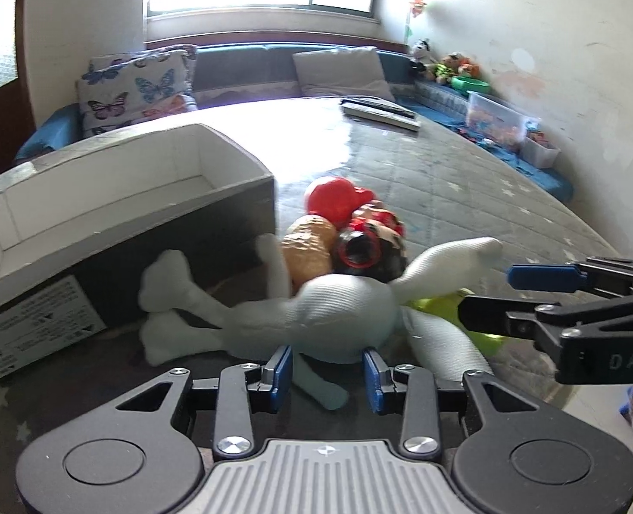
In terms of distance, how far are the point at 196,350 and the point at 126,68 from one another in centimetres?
162.8

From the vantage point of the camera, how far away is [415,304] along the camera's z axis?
181 millimetres

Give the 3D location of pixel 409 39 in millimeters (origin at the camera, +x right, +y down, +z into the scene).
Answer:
(751, -1838, 2155)

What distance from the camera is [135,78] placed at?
1.199 m

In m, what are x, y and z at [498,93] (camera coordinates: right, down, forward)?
(1.202, -1.125, 1.701)

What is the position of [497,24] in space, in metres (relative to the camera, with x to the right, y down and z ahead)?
(1.178, -1.585, 1.458)

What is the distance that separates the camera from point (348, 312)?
165 mm

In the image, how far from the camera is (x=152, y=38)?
5.521 ft

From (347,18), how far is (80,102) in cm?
227.0

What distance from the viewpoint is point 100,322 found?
17.4cm

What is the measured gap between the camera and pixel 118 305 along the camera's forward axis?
17.7 cm

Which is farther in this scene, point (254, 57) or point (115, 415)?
point (254, 57)

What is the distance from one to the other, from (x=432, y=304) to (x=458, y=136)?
54.4 cm

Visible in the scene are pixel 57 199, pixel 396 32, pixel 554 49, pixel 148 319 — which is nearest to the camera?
pixel 148 319

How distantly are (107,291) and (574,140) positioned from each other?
213.4 cm

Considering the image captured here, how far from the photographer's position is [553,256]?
11.91 inches

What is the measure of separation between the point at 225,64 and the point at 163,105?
1.667ft

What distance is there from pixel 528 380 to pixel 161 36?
261.1 centimetres

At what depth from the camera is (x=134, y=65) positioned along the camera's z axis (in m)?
1.174

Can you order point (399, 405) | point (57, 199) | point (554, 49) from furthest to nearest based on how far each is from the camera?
1. point (554, 49)
2. point (57, 199)
3. point (399, 405)

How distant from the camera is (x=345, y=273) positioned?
0.654 ft

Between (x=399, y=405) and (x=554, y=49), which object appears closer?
(x=399, y=405)
